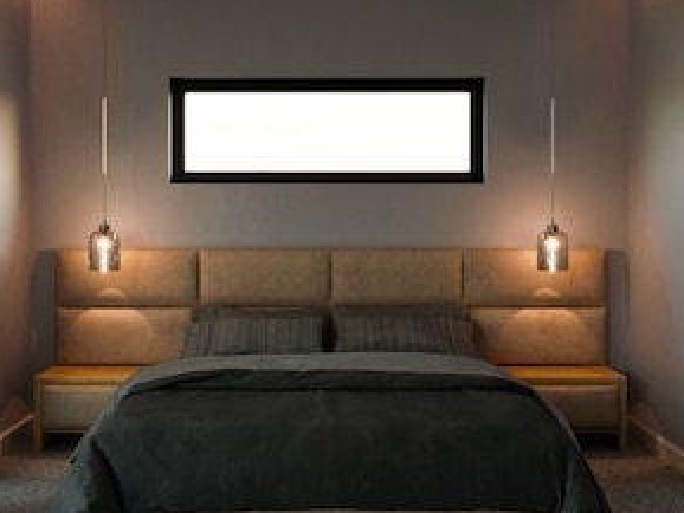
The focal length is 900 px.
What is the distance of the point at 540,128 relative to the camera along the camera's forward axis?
5144mm

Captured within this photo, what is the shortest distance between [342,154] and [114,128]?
1311mm

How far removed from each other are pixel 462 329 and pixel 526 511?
1802 mm

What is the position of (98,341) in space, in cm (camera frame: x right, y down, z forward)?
(-136, 47, 503)

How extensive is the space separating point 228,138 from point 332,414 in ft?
7.59

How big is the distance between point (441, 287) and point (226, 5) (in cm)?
202

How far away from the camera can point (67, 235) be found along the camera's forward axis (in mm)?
5123

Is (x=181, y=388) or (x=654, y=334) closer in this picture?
(x=181, y=388)

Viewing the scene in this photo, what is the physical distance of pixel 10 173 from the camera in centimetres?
478

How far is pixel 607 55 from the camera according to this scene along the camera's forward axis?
515 cm

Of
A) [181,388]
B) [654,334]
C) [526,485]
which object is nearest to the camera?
[526,485]

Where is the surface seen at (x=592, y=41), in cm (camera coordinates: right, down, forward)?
(145, -124, 514)

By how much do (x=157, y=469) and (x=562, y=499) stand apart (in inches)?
53.9

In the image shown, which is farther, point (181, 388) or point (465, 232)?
point (465, 232)

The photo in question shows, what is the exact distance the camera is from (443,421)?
325cm

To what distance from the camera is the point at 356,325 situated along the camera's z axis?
4.76 meters

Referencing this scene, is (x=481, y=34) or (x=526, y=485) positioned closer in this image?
(x=526, y=485)

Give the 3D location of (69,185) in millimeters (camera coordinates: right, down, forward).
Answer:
(-1560, -409, 5111)

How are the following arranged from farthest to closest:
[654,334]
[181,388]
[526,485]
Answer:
[654,334] > [181,388] > [526,485]

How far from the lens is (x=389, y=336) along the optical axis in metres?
4.68

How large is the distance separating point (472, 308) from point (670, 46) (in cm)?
174

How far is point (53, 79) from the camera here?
200 inches

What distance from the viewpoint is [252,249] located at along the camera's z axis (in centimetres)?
509
